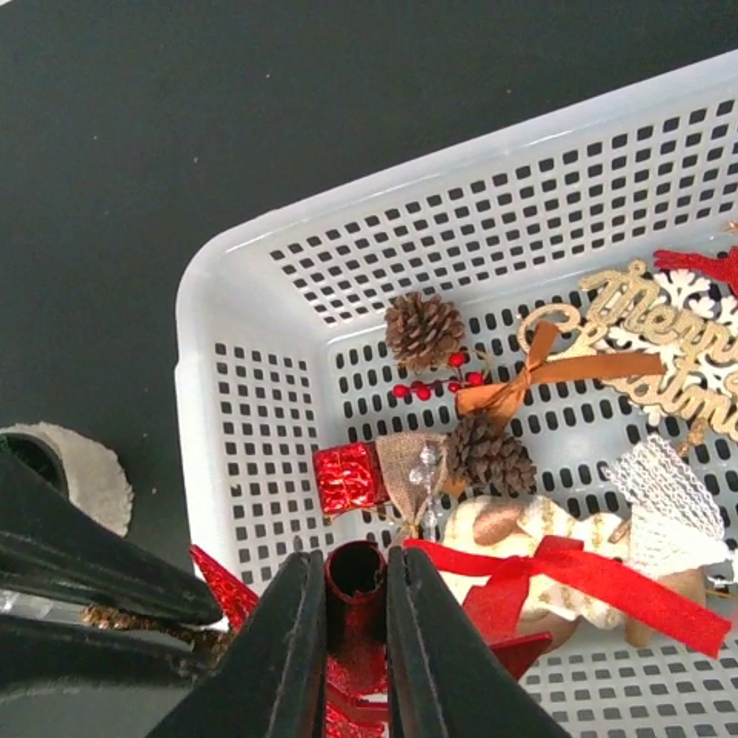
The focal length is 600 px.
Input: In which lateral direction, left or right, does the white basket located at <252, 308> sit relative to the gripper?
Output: Left
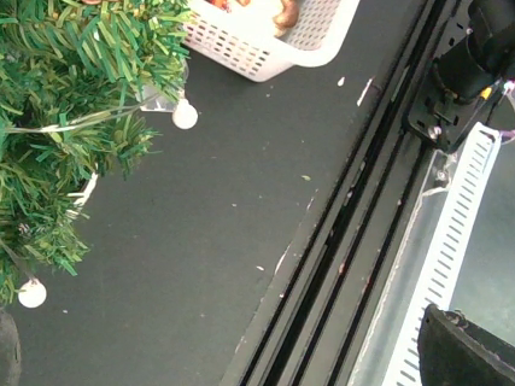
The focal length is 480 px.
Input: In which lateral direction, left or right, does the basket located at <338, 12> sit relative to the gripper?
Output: Right
